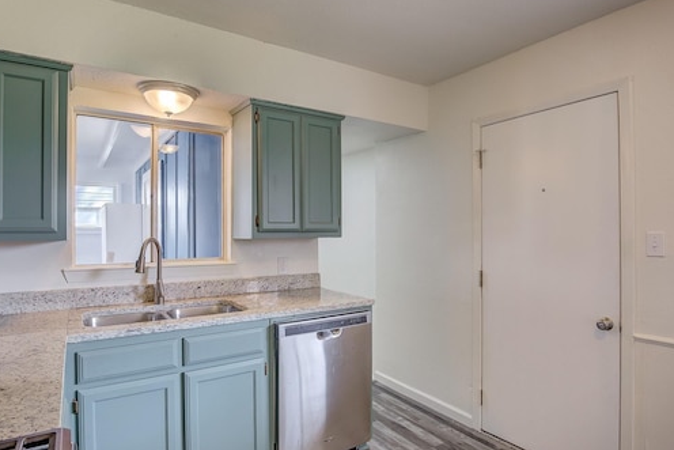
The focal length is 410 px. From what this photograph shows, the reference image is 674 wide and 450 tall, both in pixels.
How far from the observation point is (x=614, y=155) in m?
2.09

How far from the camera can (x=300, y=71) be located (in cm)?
262

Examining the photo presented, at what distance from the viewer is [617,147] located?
2.08 m

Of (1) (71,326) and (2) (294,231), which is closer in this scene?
(1) (71,326)

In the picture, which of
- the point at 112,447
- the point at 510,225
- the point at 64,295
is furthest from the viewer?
the point at 510,225

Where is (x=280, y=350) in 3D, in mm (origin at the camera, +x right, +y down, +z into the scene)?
(-297, 656, 2109)

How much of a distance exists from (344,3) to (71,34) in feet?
4.34

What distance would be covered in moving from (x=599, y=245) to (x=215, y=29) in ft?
7.91

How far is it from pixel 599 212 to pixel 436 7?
136 centimetres

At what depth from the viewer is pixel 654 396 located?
1.93 m

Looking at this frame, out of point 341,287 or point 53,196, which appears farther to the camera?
point 341,287

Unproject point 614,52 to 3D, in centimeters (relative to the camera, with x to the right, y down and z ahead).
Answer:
(142, -88, 211)

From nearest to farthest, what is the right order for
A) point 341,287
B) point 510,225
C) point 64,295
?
1. point 64,295
2. point 510,225
3. point 341,287

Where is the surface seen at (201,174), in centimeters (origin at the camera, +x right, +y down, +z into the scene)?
(-91, -34, 271)

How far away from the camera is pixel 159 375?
1792 millimetres

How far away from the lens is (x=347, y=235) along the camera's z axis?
13.8 ft

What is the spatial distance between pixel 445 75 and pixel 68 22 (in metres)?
2.31

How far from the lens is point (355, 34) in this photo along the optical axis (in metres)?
2.38

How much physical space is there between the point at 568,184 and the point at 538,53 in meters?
0.82

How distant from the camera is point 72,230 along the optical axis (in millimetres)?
2186

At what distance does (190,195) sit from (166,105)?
645 mm

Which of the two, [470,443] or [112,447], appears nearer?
[112,447]

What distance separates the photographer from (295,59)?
260 cm
